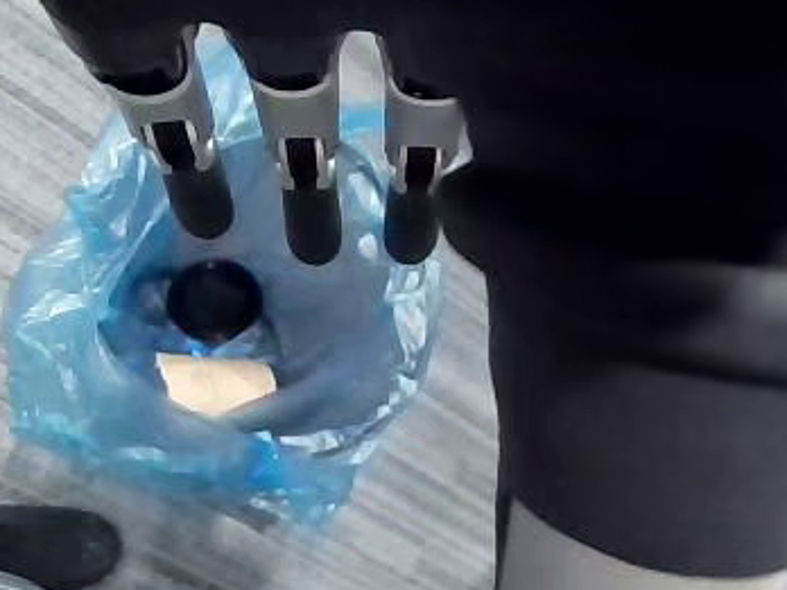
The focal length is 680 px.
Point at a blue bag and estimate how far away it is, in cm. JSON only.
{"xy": [75, 346], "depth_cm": 30.8}
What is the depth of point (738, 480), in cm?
6.6
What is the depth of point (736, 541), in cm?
7.1
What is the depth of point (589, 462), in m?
0.070
